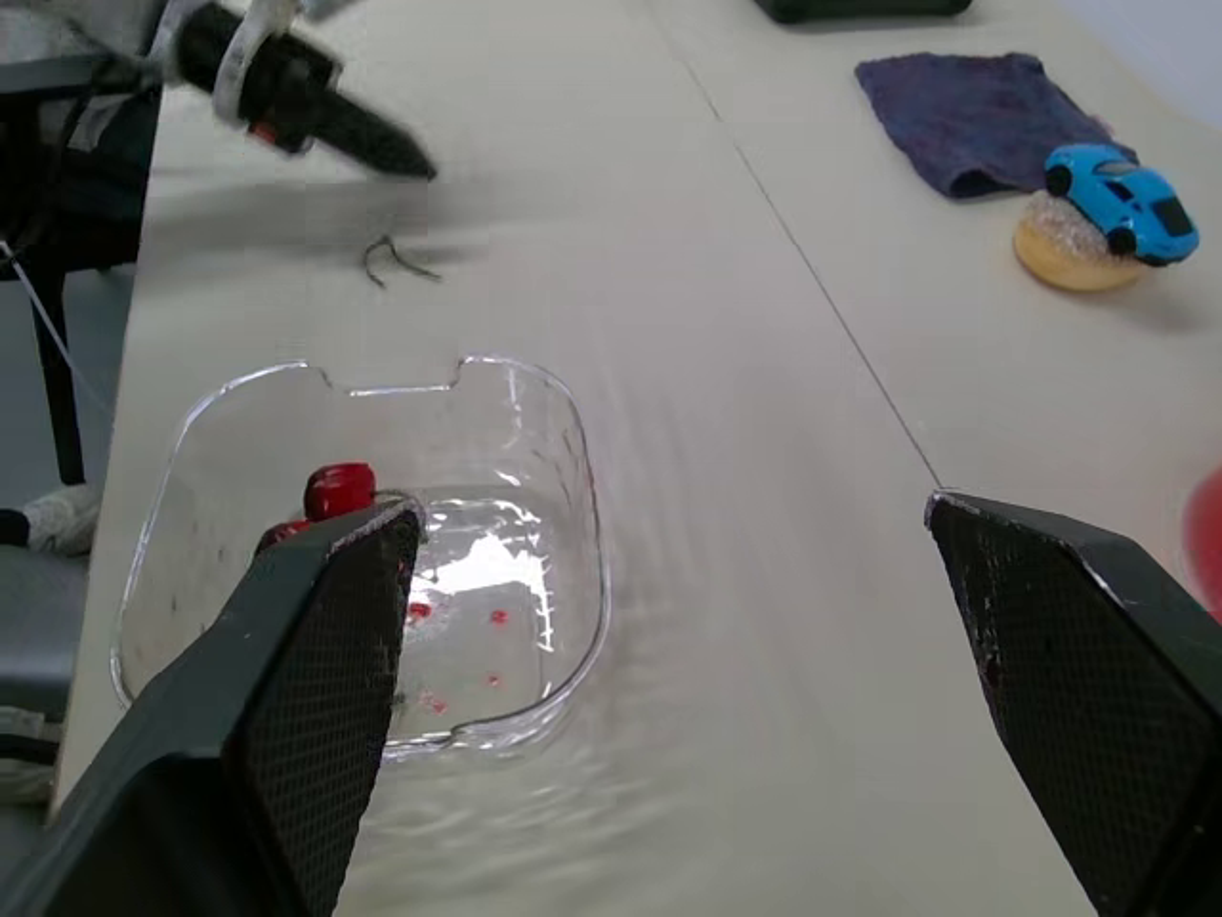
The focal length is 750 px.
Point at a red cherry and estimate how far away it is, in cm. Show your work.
Location: (337, 488)
Edges: (304, 498), (374, 480)
Span in pixels = √((374 - 304)² + (498 - 480)²) = 72 px
Physical span ≈ 3.0 cm
Distance from the camera = focal length × physical span / span in pixels = 750 × 3.0 / 72 = 31.2 cm
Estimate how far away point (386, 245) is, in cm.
44.7
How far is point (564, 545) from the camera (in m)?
0.332
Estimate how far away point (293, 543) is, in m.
0.077
